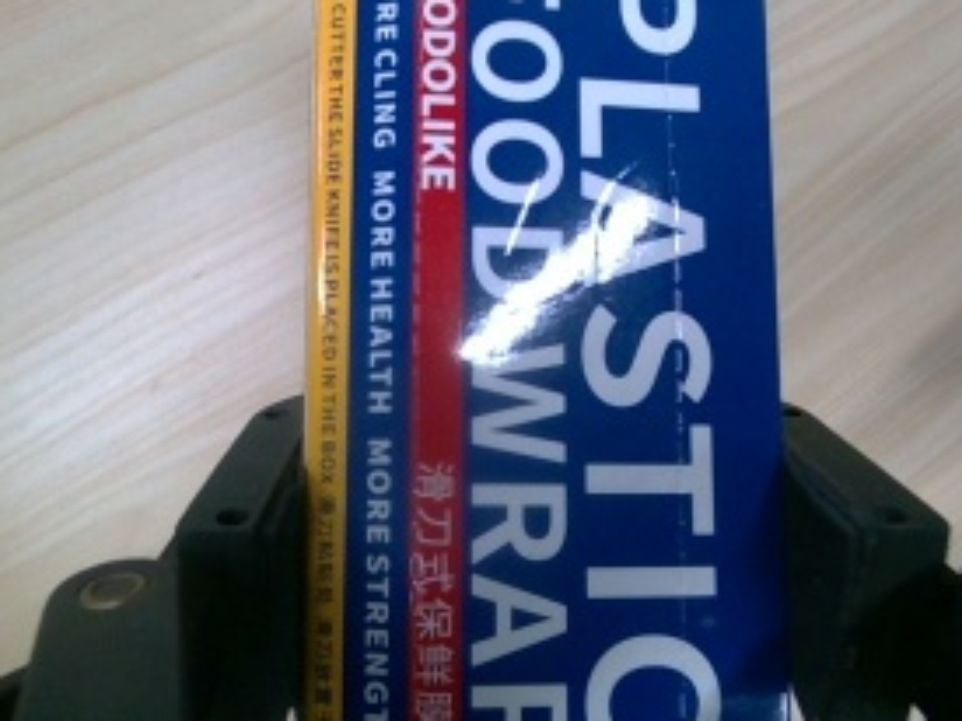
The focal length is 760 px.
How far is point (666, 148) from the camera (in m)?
0.09
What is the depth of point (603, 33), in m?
0.09
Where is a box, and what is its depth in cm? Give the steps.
Position in the image: (547, 673)
Edge pixels: (309, 399), (778, 399)
Size in pixels = 778 - 309 = 469 px
Actual size ≈ 5.6 cm
Depth = focal length × actual size / size in pixels = 760 × 5.6 / 469 = 9.1 cm
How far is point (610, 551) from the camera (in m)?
0.09
